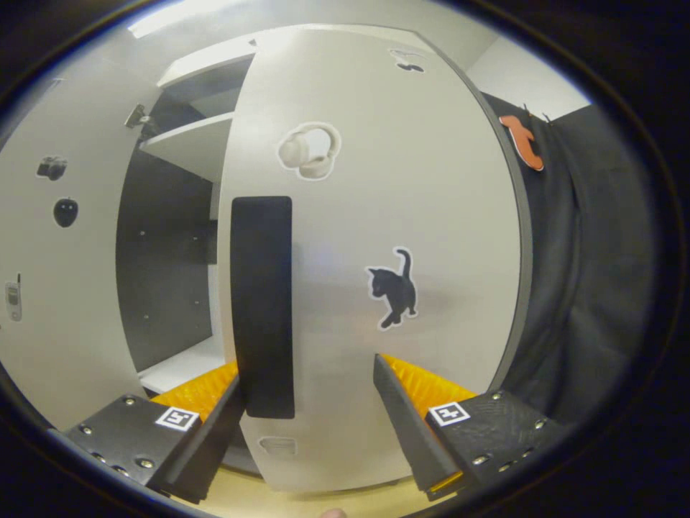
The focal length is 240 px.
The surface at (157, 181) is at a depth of twenty-eight centimetres.
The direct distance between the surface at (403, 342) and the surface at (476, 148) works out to twenty centimetres.
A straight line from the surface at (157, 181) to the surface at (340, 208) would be thirty-seven centimetres long.
